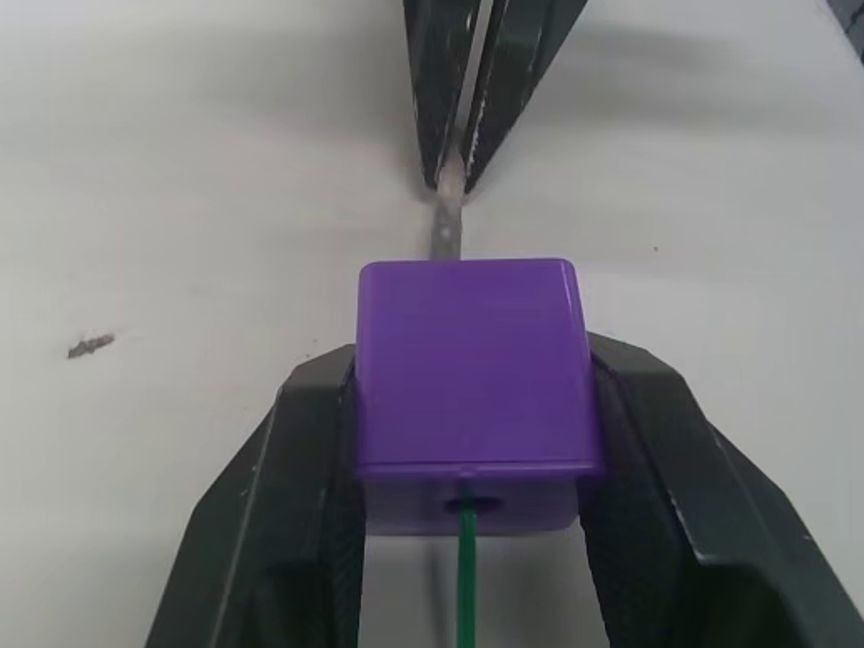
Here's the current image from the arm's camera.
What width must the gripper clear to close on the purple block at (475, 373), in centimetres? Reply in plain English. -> The width of the purple block at (475, 373) is 2.8 cm.
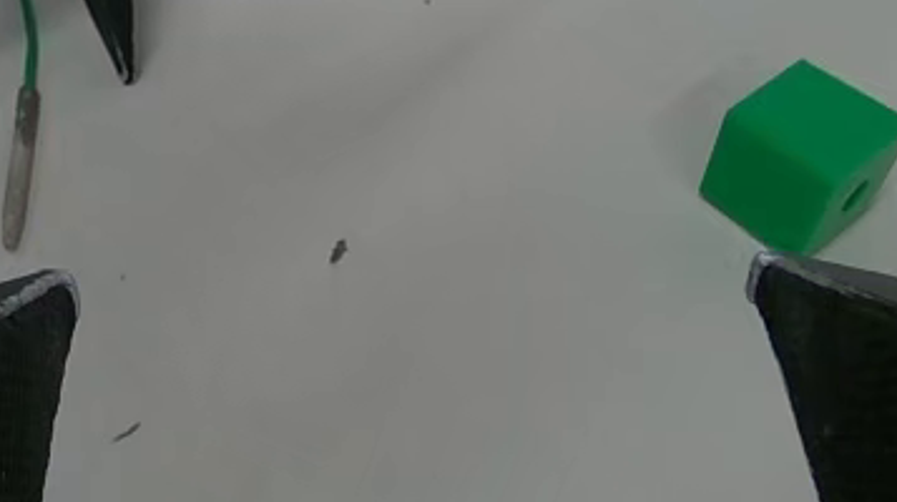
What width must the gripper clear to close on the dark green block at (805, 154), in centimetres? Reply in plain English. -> The width of the dark green block at (805, 154) is 4.0 cm.
